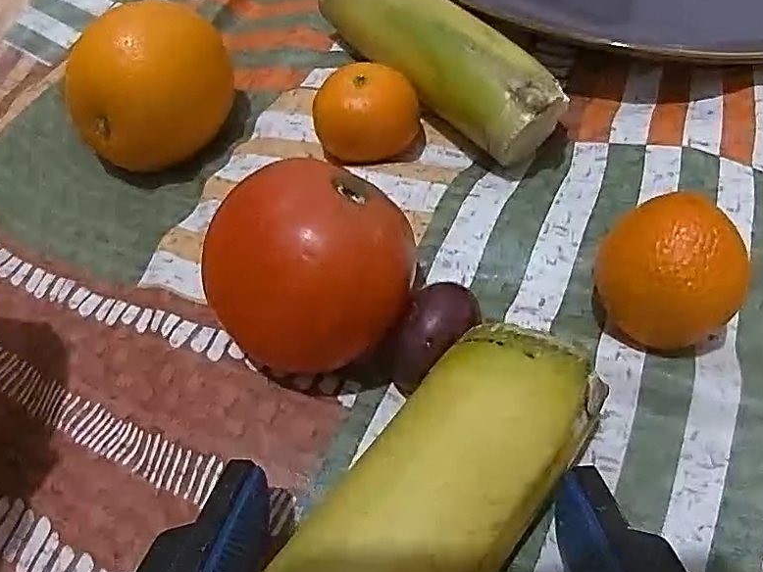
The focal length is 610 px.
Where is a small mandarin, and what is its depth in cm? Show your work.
Pixel: (366, 112)
Edges: (313, 121), (420, 104)
Span in the image = sqrt((420 - 313)**2 + (121 - 104)**2) = 108 px
True span ~ 3.4 cm
Depth = focal length * true span / span in the image = 610 * 3.4 / 108 = 19.2 cm
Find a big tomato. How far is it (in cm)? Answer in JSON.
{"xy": [307, 268], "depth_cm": 12.1}
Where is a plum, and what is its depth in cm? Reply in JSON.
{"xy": [434, 325], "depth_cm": 13.6}
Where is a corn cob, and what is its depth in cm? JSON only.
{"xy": [442, 61], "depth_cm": 17.5}
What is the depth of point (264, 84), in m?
0.222
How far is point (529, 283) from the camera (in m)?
0.155
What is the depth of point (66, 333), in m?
0.166
